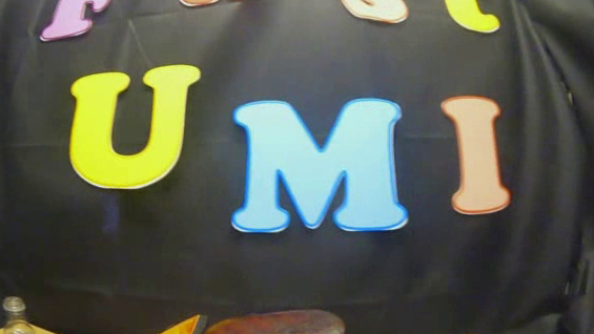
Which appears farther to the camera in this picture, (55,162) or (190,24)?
(190,24)

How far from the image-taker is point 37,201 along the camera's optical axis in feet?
2.04

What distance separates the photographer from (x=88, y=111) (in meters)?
0.66

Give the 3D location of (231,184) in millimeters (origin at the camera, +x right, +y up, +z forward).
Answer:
(-130, -39, 666)

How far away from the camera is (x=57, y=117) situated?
0.66 meters

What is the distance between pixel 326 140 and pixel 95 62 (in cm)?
60.5

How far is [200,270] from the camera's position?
628 mm

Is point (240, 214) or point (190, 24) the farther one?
point (190, 24)

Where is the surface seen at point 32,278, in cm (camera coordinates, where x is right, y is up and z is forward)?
(-62.6, -31.2, 58.9)

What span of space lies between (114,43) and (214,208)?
21.47 inches

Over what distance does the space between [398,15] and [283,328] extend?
37.89 inches

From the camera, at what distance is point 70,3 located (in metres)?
0.73

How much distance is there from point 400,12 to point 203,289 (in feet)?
3.06

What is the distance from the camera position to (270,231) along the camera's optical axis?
64.7 centimetres

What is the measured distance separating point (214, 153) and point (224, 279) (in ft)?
0.96

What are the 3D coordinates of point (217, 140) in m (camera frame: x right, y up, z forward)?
(-0.163, 0.063, 0.679)

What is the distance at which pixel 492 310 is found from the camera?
2.154 ft

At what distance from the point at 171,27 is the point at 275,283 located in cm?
71.2

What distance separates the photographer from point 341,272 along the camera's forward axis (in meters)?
0.65

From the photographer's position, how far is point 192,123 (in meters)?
0.68
